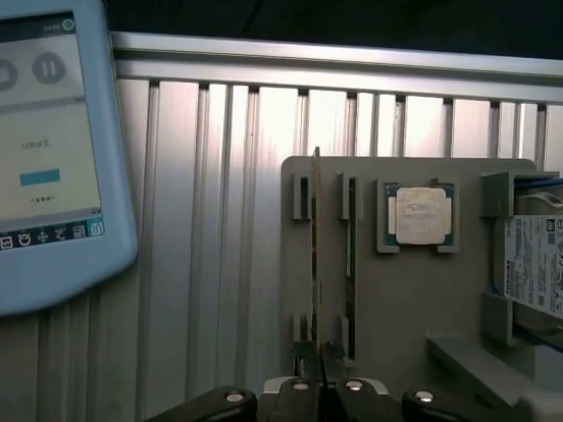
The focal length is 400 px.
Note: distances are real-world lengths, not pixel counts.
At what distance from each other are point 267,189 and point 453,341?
0.615 ft

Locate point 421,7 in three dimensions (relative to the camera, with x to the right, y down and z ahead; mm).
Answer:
(398, -577, 1129)

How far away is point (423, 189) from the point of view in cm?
30.2

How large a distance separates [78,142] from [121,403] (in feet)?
0.675

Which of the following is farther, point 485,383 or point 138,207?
point 138,207

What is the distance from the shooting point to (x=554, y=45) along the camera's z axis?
1.139 metres

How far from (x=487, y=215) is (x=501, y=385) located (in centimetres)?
13.8

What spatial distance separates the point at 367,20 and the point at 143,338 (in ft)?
3.546

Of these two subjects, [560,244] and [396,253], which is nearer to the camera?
[560,244]

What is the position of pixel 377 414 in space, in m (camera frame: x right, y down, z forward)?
(0.022, 0.046, 0.089)

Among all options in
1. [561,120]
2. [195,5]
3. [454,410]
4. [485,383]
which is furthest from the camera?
[195,5]

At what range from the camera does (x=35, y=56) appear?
0.972 ft

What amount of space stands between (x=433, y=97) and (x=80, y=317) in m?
0.337

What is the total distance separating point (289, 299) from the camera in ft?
1.039

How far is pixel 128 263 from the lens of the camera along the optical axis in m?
0.290

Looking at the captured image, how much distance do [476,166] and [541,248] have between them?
9.1 cm

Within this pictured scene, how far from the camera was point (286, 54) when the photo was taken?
326 millimetres

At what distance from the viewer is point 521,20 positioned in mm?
1139

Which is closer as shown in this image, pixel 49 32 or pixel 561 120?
pixel 49 32

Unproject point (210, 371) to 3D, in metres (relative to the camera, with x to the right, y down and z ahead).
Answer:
(-0.057, 0.129, 0.320)

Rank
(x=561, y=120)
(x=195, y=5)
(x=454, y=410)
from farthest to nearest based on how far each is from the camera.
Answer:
(x=195, y=5) → (x=561, y=120) → (x=454, y=410)

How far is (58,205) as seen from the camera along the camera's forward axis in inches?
11.47

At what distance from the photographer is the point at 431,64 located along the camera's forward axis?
0.326m
